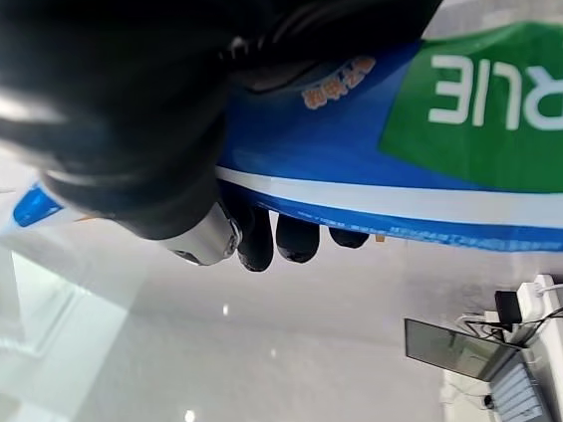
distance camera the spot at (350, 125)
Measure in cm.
Roughly 8cm

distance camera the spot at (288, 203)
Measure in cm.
Roughly 10cm

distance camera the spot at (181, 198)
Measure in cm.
Roughly 8cm

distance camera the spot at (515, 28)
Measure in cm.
Roughly 8cm

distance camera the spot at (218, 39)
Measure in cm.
Roughly 7cm

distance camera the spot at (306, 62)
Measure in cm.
Roughly 9cm

